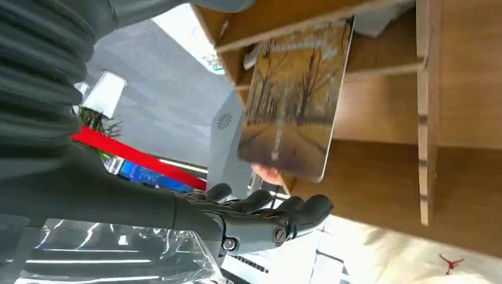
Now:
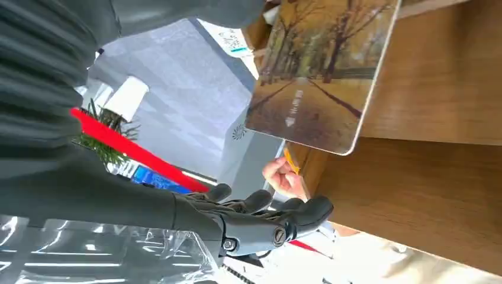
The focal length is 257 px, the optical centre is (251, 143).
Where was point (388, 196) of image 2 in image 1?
[347, 188]
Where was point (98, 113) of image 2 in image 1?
[77, 113]
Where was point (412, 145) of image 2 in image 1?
[363, 148]
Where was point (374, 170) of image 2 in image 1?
[337, 168]
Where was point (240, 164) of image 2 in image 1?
[228, 153]
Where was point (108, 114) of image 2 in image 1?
[88, 112]
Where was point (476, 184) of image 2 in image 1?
[405, 176]
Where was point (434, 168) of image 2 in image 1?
[378, 166]
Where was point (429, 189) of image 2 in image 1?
[375, 181]
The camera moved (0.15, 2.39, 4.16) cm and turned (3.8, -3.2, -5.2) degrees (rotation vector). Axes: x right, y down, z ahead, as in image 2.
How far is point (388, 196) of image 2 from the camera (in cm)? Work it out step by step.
In image 1: (347, 188)
Lens distortion: small
Corrected for the turn = (347, 188) rotated by (-3.8, 3.2, 5.2) degrees = (360, 217)
Parallax in x = 360 - 388 = -28 px
Pixels from centre = 360 - 251 = 109 px
Depth = (focal length * move right - pixels from centre * move ahead) / parallax = (257 * 0.15 - 109 * 4.16) / (-28) = (38.55 - 453.44) / (-28) = -414.89 / (-28) = 14.8 cm
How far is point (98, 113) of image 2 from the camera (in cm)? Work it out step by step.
In image 1: (77, 113)
Lens distortion: small
Corrected for the turn = (77, 113) rotated by (-3.8, 3.2, 5.2) degrees = (101, 117)
Parallax in y = 117 - 113 = 4 px, too small to triangulate
Depth ≈ 267.7 cm
